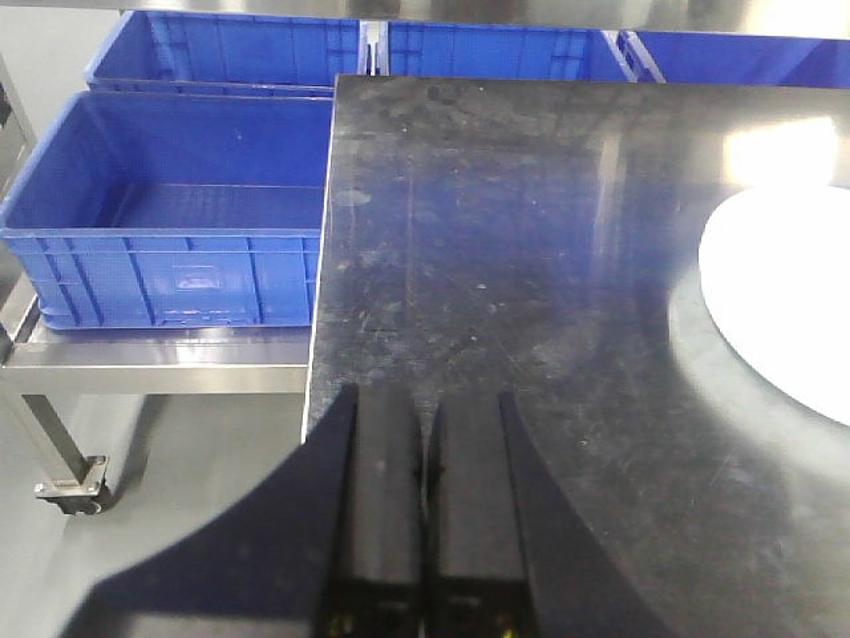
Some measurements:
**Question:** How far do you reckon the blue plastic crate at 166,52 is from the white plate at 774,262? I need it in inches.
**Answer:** 48.7 inches

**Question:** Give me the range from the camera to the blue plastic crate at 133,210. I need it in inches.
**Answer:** 41.8 inches

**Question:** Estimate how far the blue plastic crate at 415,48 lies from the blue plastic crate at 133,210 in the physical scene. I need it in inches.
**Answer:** 23.7 inches

